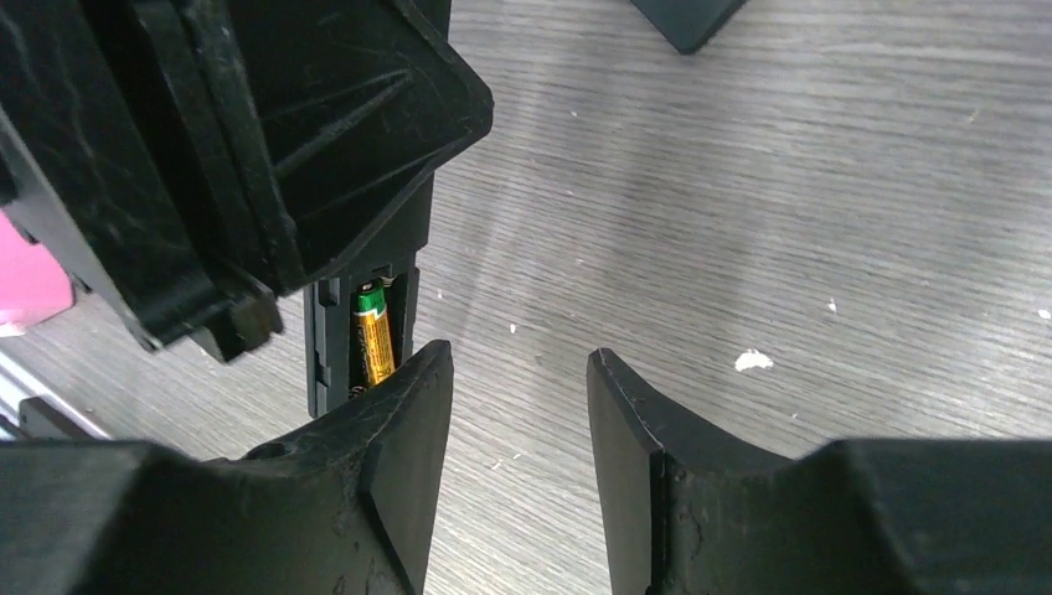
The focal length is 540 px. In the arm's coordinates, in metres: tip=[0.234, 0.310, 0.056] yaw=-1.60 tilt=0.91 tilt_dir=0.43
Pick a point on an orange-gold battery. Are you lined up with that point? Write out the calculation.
Orange-gold battery: pixel (370, 309)
Spot straight below the gripper: (581, 338)
Error right in the image ≈ -0.038 m
Error up in the image ≈ 0.013 m
Image right, in the arm's axes = (cos(yaw), sin(yaw)) = (cos(-1.60), sin(-1.60)) = (-0.029, -1.000)
Image up, in the arm's axes = (-sin(yaw), cos(yaw)) = (1.000, -0.029)
Move = error right * image right + error up * image up = -0.038 * (-0.029, -1.000) + 0.013 * (1.000, -0.029) = (0.014, 0.038) m
New position = tip + move = (0.234, 0.310) + (0.014, 0.038) = (0.248, 0.348) m
Distance to move = sqrt(0.014^2 + 0.038^2) = 0.040 m
Lined up (within 0.02 m)? 0.040 >= 0.02, so no
